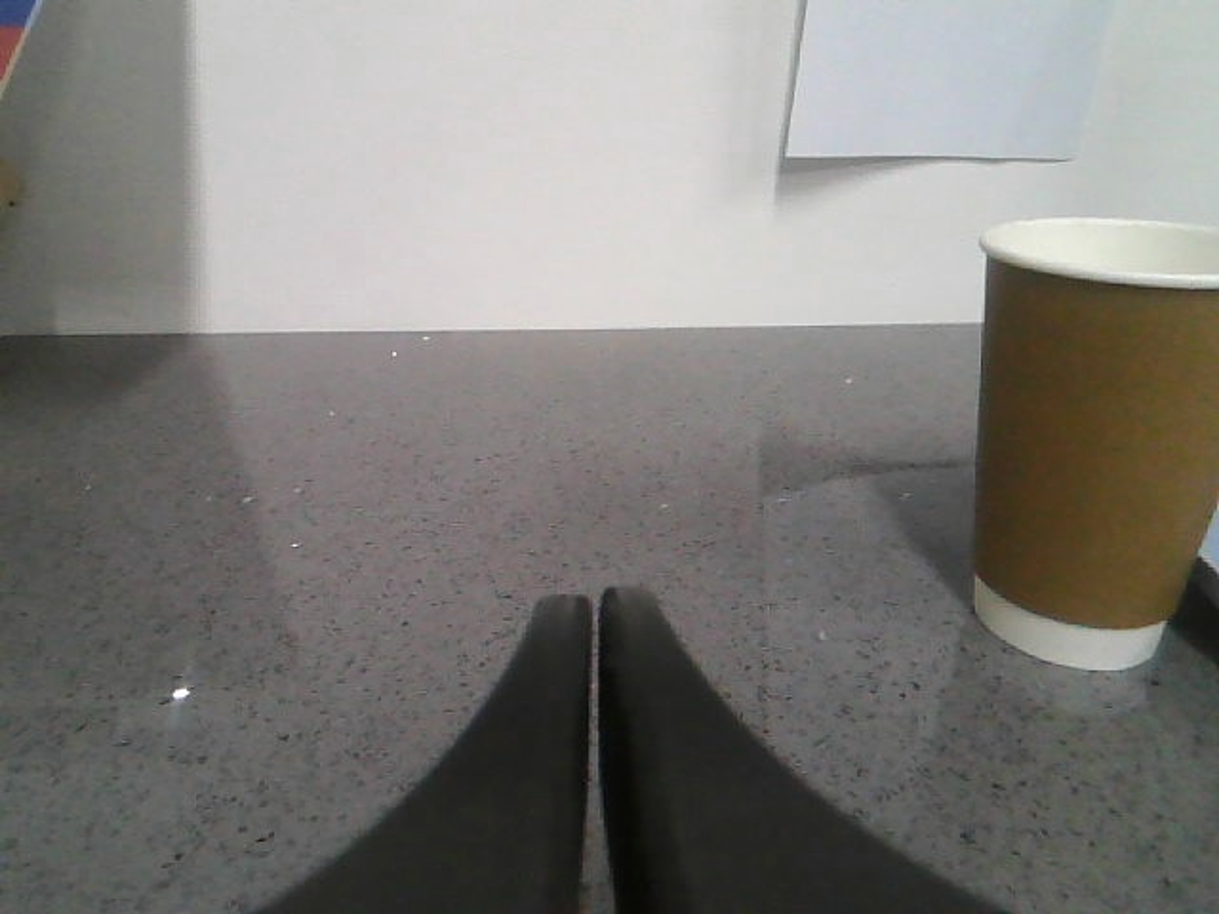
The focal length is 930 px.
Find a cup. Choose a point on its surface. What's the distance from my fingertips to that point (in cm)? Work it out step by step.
Where the fingertips would meet: pixel (594, 646), depth ≈ 12.0 cm
Cup: pixel (1096, 438), depth ≈ 26.8 cm
Ahead = object depth - fingertip depth = 26.8 - 12.0 = 14.8 cm
Right of the fingertips ≈ 14.2 cm
Down from the fingertips ≈ -2.3 cm
Distance = √(ahead² + right² + down²) = √(14.8² + 14.2² + (-2.3)²) = 20.6 cm
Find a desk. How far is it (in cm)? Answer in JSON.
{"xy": [383, 574], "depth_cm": 33.8}
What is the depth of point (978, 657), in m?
0.296
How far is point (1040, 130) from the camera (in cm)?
62.4
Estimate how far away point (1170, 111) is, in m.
0.622
